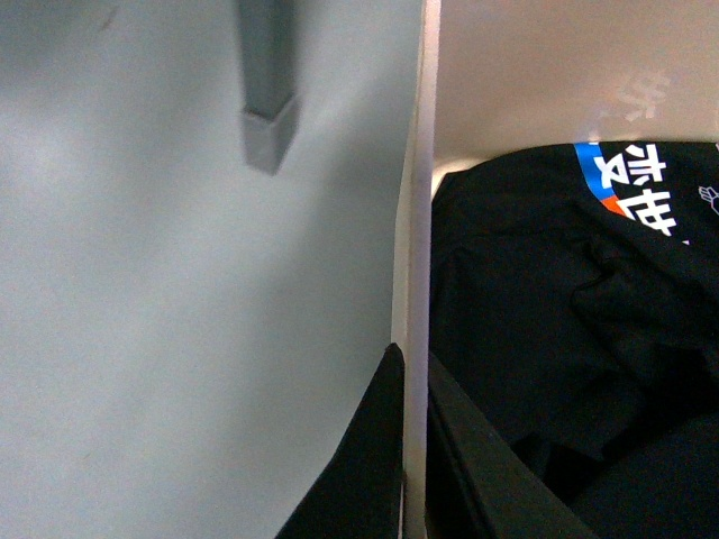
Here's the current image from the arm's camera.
Checking: how far is the spot at pixel (609, 398) from the spot at pixel (616, 157), in centimetres? Reply in plain English.
Answer:
From the spot at pixel (609, 398) to the spot at pixel (616, 157) it is 13.4 centimetres.
Give the 3D distance separating the spot at pixel (370, 419) and the spot at pixel (685, 215). Measure in centimetres. Reply in plain English.
Answer:
Straight-line distance, the spot at pixel (370, 419) to the spot at pixel (685, 215): 25.8 centimetres.
What's the range from the camera to the spot at pixel (609, 398), in centimetres? Reply in plain English.
Answer:
In this image, the depth of the spot at pixel (609, 398) is roughly 23.9 centimetres.
Tell me the distance from the viewpoint to the spot at pixel (685, 215). Measure in centimetres. Reply in plain English.
Answer:
The distance from the camera to the spot at pixel (685, 215) is 24.7 centimetres.
What's the distance to the spot at pixel (616, 157) from the camera position, in centimetres? Reply in plain English.
Answer:
In this image, the depth of the spot at pixel (616, 157) is roughly 25.2 centimetres.
Which is the more faraway one, the spot at pixel (370, 419) or the spot at pixel (710, 186)? Reply in plain English.
Answer:
Measured from the camera, the farther of the spot at pixel (370, 419) and the spot at pixel (710, 186) is the spot at pixel (710, 186).
Say the depth of the spot at pixel (635, 299). Measure in centimetres. Reply in plain English.
Answer:
The spot at pixel (635, 299) is at a depth of 24.1 centimetres.
Say the depth of the spot at pixel (658, 316). Measure in centimetres. Reply in plain English.
Answer:
From the look of it, the spot at pixel (658, 316) is 24.1 centimetres from the camera.
